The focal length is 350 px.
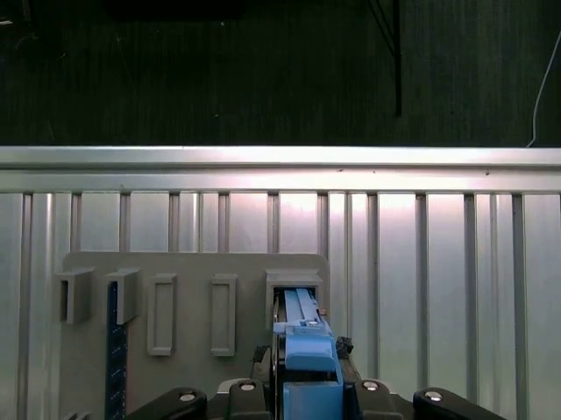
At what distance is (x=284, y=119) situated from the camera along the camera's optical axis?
1.105 metres

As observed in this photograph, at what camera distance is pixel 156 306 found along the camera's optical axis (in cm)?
25.8

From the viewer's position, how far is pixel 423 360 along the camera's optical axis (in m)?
0.276

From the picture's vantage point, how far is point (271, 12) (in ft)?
3.660

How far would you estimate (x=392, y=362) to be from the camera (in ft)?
0.903

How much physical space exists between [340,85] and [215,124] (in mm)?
422

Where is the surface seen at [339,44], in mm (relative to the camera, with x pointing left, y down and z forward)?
(-192, -553, 1120)

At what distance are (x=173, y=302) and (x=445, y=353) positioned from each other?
219 millimetres

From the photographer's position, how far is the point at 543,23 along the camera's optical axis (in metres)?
1.165

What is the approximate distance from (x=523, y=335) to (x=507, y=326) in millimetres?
15

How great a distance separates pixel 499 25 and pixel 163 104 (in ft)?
3.768

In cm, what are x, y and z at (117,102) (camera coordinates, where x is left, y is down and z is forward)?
(52.3, -35.6, 109.9)

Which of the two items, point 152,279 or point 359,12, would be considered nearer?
point 152,279

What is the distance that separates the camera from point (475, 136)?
1131 millimetres

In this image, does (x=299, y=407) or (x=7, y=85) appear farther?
(x=7, y=85)

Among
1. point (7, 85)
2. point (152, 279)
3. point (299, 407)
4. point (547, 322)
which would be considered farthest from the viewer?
point (7, 85)

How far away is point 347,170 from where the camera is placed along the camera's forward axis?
0.923ft

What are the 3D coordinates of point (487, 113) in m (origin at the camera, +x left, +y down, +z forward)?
(-0.686, -0.334, 1.136)

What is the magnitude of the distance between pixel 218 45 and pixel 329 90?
0.383 meters

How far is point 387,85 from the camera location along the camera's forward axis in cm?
112.1

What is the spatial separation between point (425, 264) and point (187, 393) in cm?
22.9

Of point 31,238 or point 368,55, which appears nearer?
point 31,238

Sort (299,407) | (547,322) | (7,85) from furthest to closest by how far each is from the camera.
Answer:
1. (7,85)
2. (547,322)
3. (299,407)
